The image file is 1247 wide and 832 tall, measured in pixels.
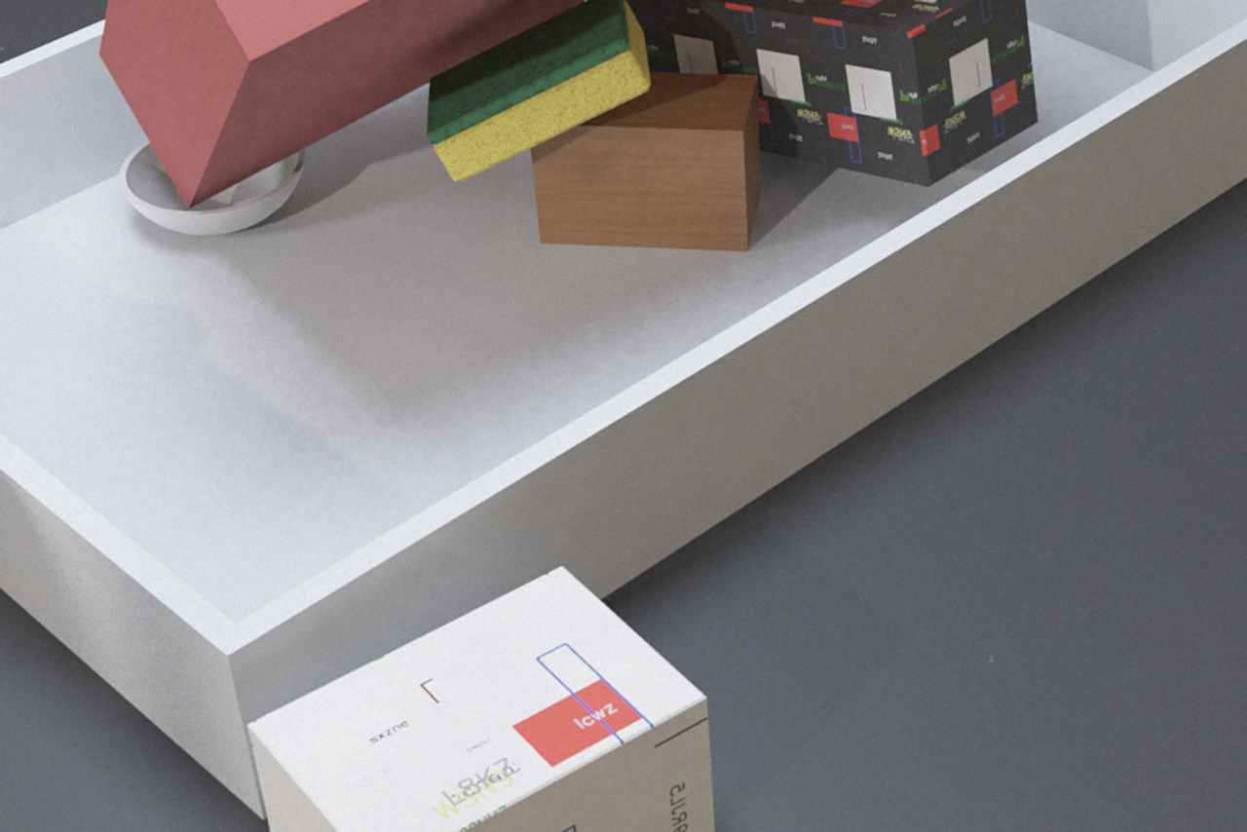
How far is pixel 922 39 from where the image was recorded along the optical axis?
996mm

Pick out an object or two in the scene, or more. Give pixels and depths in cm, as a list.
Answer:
- sponge [536, 86]: 100.2 cm

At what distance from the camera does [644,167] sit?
1.044 m

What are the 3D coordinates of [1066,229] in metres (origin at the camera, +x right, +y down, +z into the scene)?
(0.183, -0.077, 1.003)

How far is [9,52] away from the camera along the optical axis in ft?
4.134

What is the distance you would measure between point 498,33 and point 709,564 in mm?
312

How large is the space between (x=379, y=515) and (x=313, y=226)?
21.5 cm

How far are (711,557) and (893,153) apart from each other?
0.222 metres

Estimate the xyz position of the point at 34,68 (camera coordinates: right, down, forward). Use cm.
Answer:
(-26.5, -15.7, 109.1)

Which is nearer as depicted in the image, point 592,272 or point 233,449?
point 233,449

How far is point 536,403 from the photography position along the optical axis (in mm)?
983

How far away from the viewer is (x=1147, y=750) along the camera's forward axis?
31.94 inches

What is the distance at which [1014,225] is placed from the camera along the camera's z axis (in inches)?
38.38

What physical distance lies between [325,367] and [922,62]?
27.8cm

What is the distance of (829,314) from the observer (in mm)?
913

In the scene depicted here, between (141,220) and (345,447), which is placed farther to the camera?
(141,220)

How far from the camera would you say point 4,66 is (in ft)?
3.573

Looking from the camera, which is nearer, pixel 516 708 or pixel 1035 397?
pixel 516 708
